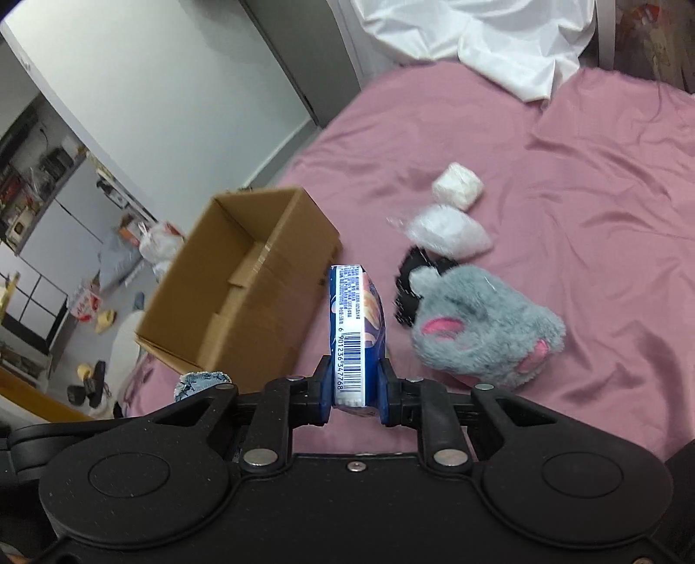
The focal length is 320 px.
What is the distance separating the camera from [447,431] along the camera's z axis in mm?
67

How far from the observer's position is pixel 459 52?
0.482 m

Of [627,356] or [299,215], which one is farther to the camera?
[299,215]

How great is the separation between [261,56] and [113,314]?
159.8cm

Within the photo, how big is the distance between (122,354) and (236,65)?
1.457m

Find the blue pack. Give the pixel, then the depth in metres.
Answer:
[353,334], 0.134 metres

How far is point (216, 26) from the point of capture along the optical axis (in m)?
0.988

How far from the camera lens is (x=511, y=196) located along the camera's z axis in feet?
0.960

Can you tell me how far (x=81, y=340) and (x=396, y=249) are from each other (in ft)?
7.678

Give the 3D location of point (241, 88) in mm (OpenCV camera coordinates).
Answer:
(-528, -910, 1224)

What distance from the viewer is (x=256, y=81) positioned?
1265 millimetres

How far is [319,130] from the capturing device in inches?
62.84

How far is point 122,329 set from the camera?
1.362 meters

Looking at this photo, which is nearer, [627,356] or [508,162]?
[627,356]

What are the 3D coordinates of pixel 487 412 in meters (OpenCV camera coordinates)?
(0.034, 0.033, 0.074)

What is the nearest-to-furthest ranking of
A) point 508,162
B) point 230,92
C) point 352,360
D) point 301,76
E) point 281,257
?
1. point 352,360
2. point 281,257
3. point 508,162
4. point 230,92
5. point 301,76

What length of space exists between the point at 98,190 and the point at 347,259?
2.328 metres

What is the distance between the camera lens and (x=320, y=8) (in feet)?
3.092
